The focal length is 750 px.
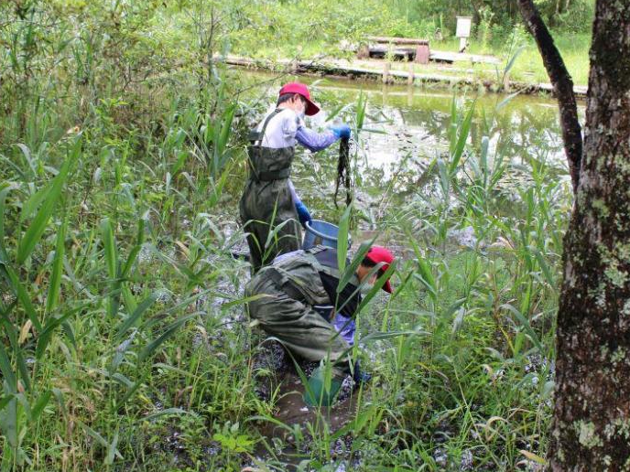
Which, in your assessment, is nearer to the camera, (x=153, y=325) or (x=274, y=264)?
(x=153, y=325)

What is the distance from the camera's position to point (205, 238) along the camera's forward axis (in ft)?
13.0

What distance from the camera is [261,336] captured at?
4.18 m

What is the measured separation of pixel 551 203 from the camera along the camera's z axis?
550cm

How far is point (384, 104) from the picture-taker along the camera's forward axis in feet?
43.7

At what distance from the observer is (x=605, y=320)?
173 cm

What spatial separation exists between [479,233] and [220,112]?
9.61 ft

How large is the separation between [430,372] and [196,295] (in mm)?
1350

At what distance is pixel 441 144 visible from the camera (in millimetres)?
9783

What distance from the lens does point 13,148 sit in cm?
444

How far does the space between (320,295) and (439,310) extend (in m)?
0.71

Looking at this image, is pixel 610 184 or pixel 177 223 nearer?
pixel 610 184

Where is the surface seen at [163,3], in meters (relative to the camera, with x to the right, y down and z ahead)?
(-1.18, -1.81, 5.90)

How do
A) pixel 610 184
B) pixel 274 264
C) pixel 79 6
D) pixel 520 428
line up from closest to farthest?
pixel 610 184 < pixel 520 428 < pixel 274 264 < pixel 79 6

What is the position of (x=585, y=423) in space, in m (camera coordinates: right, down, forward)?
(0.65, 0.45, 1.80)

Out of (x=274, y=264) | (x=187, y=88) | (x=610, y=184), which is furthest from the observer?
(x=187, y=88)

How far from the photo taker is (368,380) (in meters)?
3.97

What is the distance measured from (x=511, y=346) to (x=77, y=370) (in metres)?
1.90

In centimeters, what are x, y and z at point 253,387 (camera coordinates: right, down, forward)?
(-30, 73, 361)

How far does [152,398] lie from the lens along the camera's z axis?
351 centimetres

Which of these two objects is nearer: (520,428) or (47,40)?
(520,428)

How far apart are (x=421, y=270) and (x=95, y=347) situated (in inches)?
57.2

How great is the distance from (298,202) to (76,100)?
1.83m
